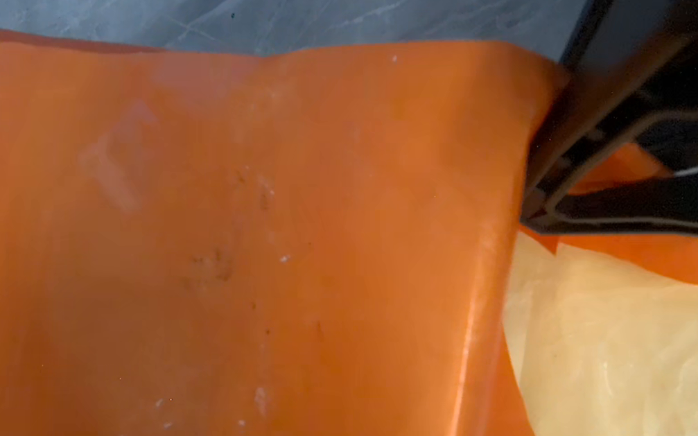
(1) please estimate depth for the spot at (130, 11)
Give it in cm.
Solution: 22.9 centimeters
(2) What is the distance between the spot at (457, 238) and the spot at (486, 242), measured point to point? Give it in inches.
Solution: 0.2 inches
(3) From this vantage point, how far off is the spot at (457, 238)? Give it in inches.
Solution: 3.5 inches
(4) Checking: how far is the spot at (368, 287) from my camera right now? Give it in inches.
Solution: 3.7 inches
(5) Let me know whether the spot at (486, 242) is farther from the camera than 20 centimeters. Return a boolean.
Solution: false
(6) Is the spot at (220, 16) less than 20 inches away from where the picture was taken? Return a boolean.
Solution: true
